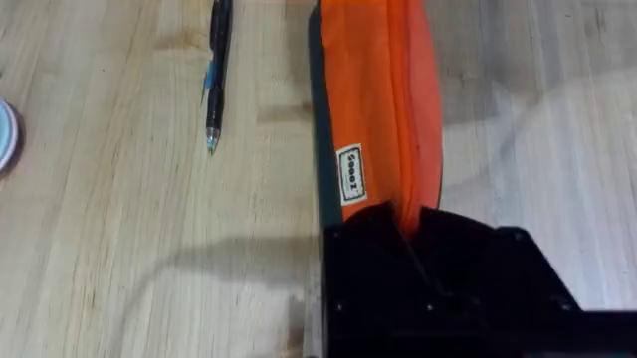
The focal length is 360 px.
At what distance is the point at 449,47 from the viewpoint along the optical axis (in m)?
0.31

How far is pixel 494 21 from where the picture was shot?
1.037ft

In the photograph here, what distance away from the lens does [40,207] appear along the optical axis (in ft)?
0.87

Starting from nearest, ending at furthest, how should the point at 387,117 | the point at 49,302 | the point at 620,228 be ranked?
1. the point at 387,117
2. the point at 49,302
3. the point at 620,228

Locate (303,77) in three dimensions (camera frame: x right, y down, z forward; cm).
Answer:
(-1.0, -8.7, 29.8)

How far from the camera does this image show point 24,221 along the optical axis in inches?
10.30

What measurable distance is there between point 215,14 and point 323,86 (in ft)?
0.36

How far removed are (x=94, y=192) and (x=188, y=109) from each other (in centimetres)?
9.3

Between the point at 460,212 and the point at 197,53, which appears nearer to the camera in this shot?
the point at 460,212

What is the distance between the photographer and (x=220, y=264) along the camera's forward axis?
0.846ft

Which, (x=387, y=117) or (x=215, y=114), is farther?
(x=215, y=114)

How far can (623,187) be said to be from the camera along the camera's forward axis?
11.02 inches

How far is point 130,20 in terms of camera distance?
1.007 feet

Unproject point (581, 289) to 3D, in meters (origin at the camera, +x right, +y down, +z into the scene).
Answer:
(0.191, 0.077, 0.259)

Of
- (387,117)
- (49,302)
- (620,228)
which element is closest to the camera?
(387,117)

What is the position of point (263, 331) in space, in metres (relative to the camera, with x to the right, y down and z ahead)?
(-0.036, 0.102, 0.247)

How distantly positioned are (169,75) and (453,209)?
24.8 centimetres

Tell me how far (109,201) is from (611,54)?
42.6 centimetres

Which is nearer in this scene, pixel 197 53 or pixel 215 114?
pixel 215 114

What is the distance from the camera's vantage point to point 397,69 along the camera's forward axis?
0.21 meters

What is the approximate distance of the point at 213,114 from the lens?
27.9 centimetres

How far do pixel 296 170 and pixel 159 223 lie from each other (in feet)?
0.35

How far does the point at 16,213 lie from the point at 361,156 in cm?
25.2
